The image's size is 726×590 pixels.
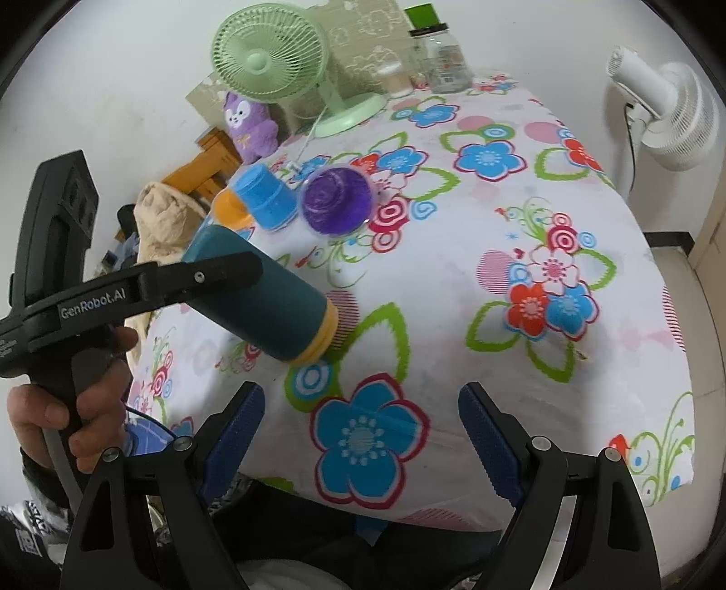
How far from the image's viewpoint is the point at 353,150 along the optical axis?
385mm

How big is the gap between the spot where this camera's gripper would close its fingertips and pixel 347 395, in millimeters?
68

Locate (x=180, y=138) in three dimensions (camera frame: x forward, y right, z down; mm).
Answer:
(617, -565, -541)

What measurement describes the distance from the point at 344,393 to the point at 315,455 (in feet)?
0.168

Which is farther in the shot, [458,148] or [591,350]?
[458,148]

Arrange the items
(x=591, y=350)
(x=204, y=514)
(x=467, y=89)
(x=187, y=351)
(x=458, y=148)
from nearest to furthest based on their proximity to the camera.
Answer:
(x=204, y=514) → (x=591, y=350) → (x=458, y=148) → (x=187, y=351) → (x=467, y=89)

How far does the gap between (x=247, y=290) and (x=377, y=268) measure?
4.79 inches

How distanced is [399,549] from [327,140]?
668mm

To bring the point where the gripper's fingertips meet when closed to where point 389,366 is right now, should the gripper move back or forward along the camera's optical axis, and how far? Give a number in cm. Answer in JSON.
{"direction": "forward", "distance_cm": 6.0}

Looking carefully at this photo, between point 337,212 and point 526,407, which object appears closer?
point 526,407

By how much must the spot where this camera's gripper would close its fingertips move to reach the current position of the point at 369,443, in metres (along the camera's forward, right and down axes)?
(0.038, 0.005, 0.050)

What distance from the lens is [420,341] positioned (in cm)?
18.8

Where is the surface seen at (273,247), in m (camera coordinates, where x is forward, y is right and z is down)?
(0.336, -0.110, -0.080)

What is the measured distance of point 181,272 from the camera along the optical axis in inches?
4.10

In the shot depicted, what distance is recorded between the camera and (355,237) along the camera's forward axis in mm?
272

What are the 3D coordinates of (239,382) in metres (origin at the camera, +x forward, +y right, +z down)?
(0.247, -0.118, 0.070)

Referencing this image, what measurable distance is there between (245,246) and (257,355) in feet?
0.424

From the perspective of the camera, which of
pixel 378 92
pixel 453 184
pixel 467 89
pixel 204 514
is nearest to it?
pixel 204 514

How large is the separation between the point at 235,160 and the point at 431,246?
71.5 cm

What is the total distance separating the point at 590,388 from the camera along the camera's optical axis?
11.9 centimetres

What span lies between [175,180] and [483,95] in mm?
926

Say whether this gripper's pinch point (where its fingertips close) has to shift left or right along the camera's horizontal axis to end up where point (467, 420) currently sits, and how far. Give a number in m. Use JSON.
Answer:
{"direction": "right", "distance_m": 0.042}

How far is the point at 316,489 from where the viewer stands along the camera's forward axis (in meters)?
0.164

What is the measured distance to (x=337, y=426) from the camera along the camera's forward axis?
18.3cm

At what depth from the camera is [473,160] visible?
25.5 cm

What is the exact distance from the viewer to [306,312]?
175 millimetres
